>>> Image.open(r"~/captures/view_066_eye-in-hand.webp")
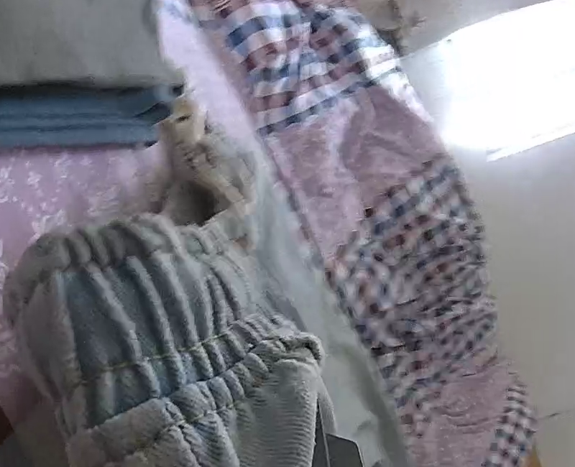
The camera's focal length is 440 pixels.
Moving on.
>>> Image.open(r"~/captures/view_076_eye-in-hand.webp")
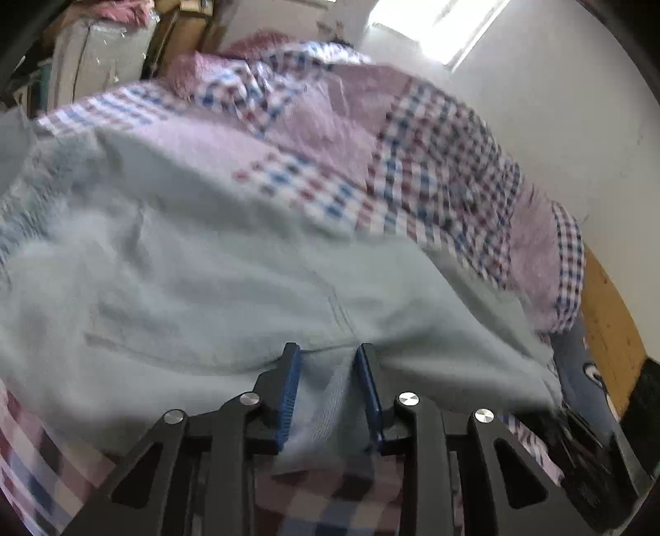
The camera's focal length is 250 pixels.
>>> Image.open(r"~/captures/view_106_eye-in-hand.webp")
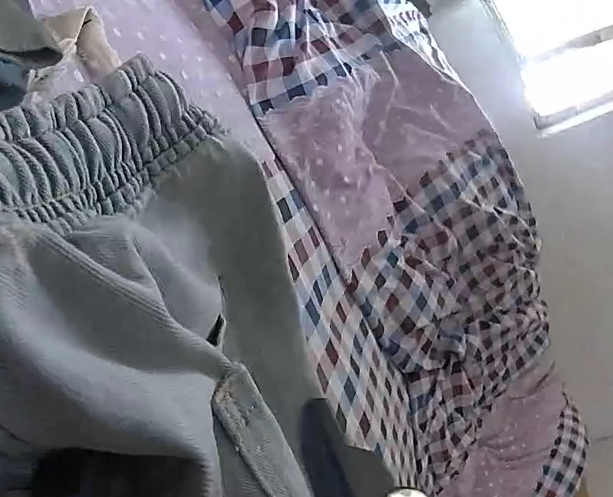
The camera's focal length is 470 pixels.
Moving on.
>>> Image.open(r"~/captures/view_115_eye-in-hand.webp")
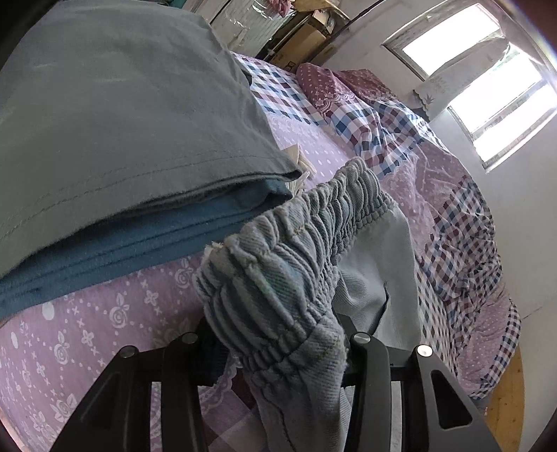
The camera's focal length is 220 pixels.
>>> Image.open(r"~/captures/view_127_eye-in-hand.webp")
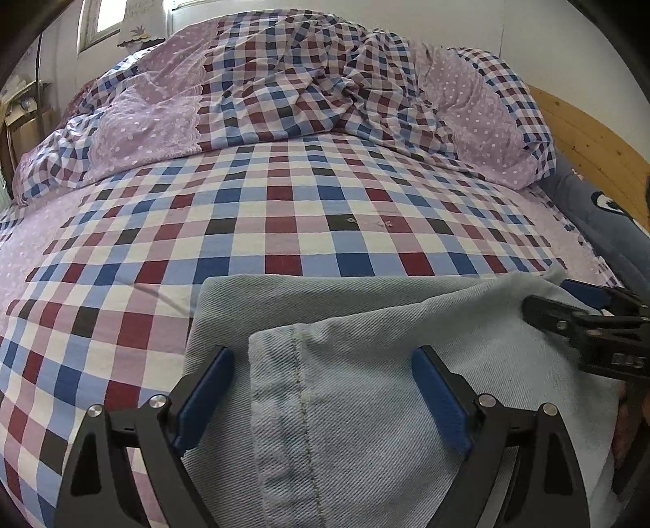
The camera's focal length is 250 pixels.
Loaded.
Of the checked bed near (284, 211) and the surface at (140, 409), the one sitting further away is the checked bed near (284, 211).
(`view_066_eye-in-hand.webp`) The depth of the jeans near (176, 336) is 8 centimeters.
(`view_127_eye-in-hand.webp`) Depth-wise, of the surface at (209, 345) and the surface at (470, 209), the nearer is the surface at (209, 345).
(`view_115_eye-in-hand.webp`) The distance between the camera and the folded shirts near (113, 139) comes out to 7 centimeters.
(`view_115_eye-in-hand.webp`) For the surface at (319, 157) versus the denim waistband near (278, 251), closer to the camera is the denim waistband near (278, 251).
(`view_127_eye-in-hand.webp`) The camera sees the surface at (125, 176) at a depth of 26 centimeters.
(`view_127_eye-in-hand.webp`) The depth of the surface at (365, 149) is 36 centimeters.
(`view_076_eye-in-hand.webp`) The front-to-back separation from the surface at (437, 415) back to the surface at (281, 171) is 32 centimeters.
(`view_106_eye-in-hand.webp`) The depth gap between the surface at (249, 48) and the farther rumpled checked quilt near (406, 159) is 23 centimeters.
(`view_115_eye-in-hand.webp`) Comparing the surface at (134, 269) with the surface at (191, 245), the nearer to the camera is the surface at (134, 269).
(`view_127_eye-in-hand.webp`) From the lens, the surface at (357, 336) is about 10 centimeters away.
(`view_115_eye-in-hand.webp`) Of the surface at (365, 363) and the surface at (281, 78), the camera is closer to the surface at (365, 363).
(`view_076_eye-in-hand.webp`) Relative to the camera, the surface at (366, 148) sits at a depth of 51 centimeters.
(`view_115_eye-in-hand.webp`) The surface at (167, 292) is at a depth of 10 centimeters.
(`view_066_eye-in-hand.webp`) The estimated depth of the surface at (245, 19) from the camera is 63 centimeters.
